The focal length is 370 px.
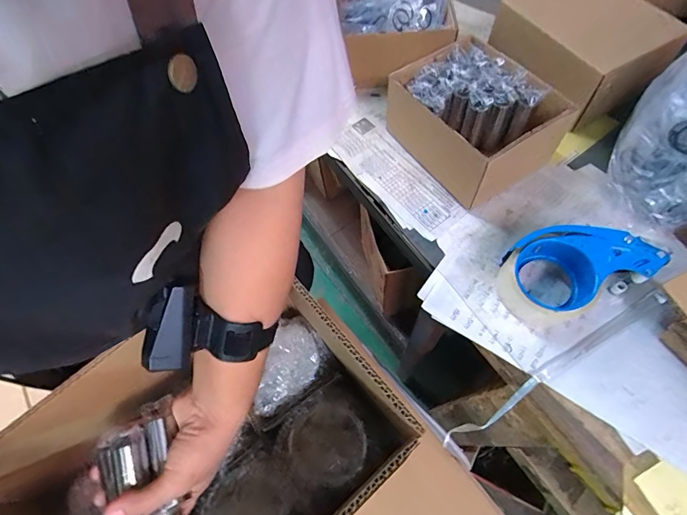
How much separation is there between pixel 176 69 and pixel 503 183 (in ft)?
1.496

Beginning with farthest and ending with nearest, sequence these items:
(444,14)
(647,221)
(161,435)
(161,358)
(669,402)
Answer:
(444,14), (647,221), (669,402), (161,435), (161,358)

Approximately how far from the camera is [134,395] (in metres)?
0.381

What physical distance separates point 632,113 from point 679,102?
0.058 m

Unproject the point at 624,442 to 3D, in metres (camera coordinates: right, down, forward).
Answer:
(0.276, 0.182, 0.367)

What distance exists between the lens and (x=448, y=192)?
498 mm

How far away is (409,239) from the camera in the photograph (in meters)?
0.476

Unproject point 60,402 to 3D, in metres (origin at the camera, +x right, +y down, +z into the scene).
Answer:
(-0.244, 0.125, 0.323)

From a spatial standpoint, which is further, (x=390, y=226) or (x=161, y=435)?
(x=390, y=226)

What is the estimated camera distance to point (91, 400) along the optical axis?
34.4cm

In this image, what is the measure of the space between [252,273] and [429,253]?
24.9 cm

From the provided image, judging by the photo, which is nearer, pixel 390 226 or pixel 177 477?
pixel 177 477

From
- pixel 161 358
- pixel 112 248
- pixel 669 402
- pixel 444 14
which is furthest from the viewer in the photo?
pixel 444 14

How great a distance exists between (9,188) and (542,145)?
0.534 meters

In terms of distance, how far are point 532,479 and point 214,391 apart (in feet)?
1.718

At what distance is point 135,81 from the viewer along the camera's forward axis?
0.149 metres

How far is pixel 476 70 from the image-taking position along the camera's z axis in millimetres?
482

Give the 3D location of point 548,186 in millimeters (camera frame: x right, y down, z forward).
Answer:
(266, -92, 486)

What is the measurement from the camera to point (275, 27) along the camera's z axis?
0.200 m

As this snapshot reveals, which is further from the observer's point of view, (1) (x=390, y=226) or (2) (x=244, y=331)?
(1) (x=390, y=226)

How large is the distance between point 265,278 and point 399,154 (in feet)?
1.063

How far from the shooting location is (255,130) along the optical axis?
0.769 ft

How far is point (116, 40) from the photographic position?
0.460ft
